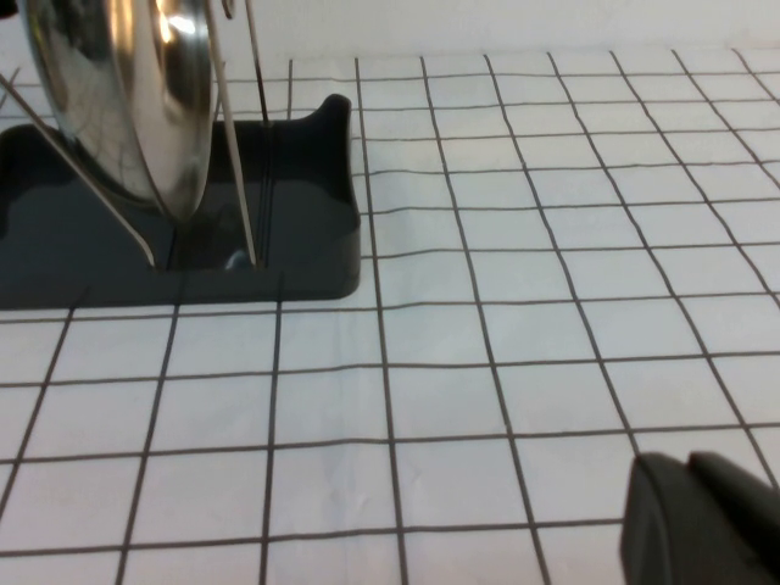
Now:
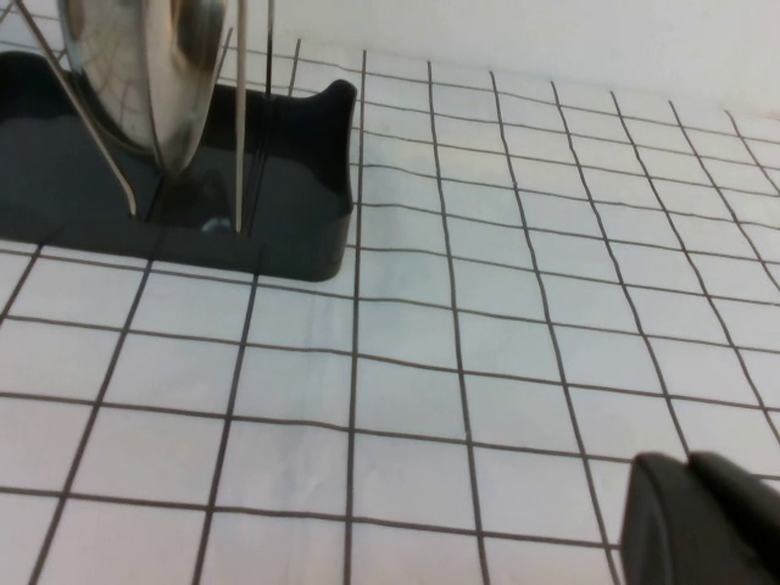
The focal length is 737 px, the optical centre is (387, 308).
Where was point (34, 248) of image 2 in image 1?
[66, 312]
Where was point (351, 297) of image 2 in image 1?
[374, 309]
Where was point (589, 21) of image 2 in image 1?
out of view
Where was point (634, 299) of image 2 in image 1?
[661, 261]
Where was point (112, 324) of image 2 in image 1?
[149, 374]
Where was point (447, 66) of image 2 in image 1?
[441, 57]
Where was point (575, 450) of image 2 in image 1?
[619, 426]
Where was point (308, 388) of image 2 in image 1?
[344, 406]
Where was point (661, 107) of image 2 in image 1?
[664, 58]
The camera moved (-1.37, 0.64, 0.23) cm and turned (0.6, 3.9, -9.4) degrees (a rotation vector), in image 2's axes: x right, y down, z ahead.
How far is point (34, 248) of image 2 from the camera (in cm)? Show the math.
Same point in image 1: (66, 312)
Lens distortion: small
Corrected for the turn = (66, 312) rotated by (-0.6, -3.9, 9.4) degrees = (8, 262)
Shift in x = 8 − 34 = -26 px
Pixels from centre = 8 − 387 = -379 px
Depth = (focal length × move right − pixels from centre × move ahead) ÷ shift = (737 × (-1.37) − (-379) × 0.23) ÷ (-26) = (-1009.69 − (-87.17)) ÷ (-26) = -922.52 ÷ (-26) = 35.5 cm
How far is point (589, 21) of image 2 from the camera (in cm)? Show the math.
Same point in image 1: out of view, so can't triangulate
Depth by eye ≈ 57.5 cm
